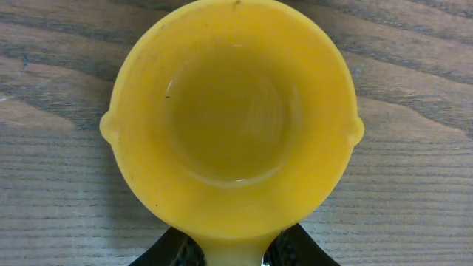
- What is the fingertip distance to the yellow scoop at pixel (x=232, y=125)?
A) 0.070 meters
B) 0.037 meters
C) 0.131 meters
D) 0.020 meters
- B
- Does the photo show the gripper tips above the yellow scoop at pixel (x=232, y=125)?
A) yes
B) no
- B
